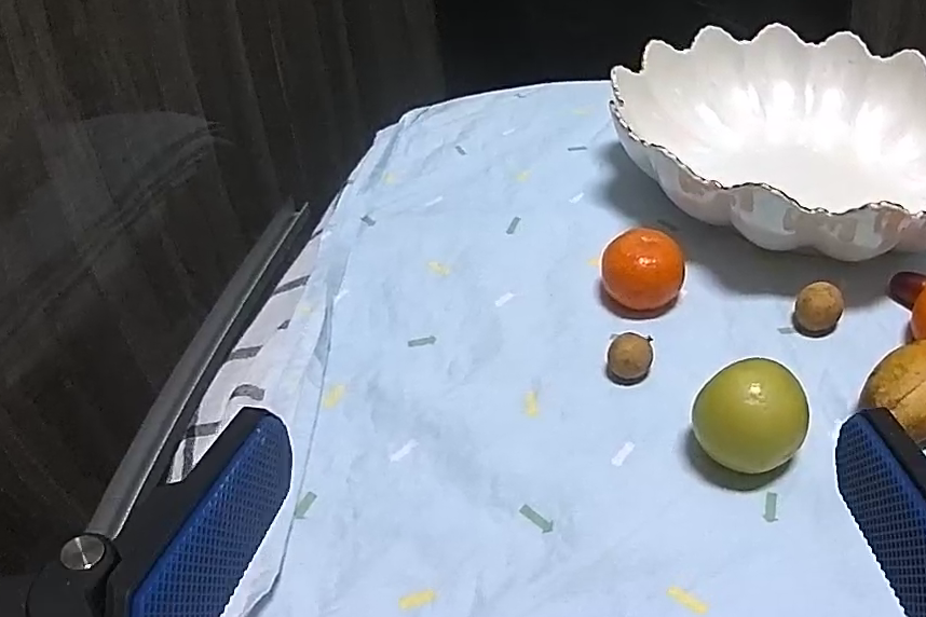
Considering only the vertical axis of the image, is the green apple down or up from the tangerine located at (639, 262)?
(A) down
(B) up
A

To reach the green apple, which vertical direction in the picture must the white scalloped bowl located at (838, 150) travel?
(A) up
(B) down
B

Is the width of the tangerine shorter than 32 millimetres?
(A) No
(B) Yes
A

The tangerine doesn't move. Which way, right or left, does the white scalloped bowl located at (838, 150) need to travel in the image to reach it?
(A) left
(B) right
A

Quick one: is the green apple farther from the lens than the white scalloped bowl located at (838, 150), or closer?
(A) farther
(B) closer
B

